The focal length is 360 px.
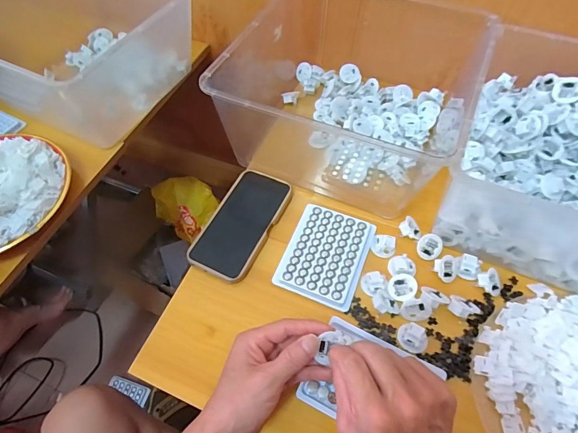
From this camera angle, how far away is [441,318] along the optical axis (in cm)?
42.5

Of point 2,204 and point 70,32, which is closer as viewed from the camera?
point 2,204

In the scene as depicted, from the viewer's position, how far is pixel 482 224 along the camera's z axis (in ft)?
1.389

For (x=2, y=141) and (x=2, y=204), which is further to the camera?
(x=2, y=141)

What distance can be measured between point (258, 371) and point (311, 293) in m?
0.131

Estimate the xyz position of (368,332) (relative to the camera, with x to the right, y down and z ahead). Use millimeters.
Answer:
(88, 131, 414)

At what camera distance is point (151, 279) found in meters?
0.881

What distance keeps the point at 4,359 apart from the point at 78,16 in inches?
28.94

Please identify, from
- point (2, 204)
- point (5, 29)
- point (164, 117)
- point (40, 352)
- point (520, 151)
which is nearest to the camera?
point (2, 204)

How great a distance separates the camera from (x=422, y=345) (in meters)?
0.404

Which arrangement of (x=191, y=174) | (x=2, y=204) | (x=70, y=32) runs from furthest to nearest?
(x=191, y=174)
(x=70, y=32)
(x=2, y=204)

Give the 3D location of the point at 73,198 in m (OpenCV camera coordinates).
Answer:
(-0.302, -0.024, 0.490)

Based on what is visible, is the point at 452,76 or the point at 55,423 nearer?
the point at 55,423

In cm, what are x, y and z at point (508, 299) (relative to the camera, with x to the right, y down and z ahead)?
(25.0, 9.7, 43.7)

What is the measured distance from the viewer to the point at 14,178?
0.450m

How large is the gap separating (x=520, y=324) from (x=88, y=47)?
2.506 feet

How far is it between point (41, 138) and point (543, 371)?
26.81 inches

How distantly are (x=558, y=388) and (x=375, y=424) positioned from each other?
23.5 centimetres

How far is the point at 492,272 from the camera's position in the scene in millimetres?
438

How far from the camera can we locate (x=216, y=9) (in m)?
0.633

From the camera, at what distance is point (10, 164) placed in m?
0.456

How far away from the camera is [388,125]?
21.83 inches

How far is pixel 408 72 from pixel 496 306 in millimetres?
392
